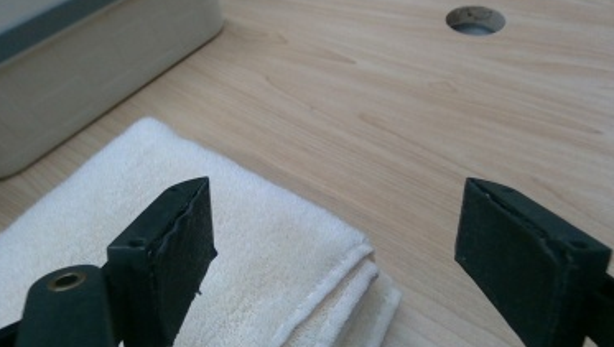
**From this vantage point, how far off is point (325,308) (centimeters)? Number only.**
13.2

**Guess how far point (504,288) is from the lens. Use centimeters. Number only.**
7.6

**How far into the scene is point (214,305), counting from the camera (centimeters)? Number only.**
14.2

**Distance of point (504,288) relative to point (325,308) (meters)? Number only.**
0.071

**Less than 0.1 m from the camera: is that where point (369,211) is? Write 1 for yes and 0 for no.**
0

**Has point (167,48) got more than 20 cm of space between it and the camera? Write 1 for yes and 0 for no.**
1

